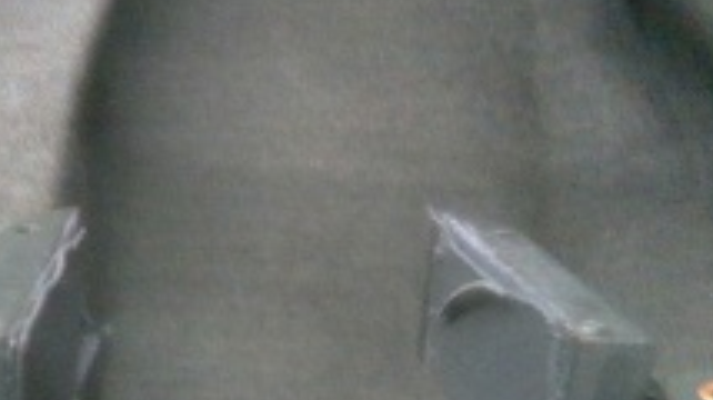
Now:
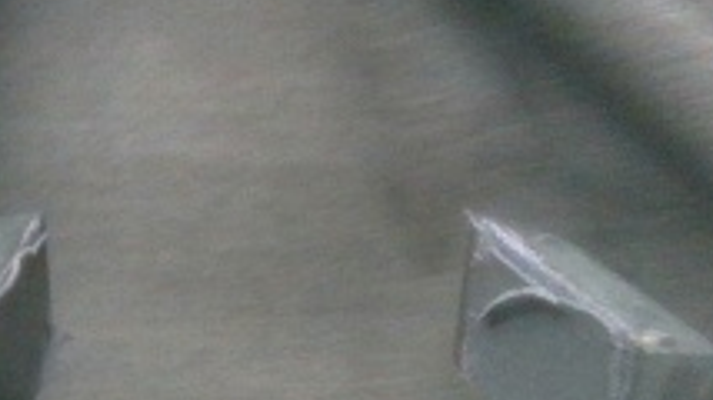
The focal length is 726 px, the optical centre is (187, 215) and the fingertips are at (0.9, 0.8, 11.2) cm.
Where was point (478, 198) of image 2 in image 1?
[619, 223]
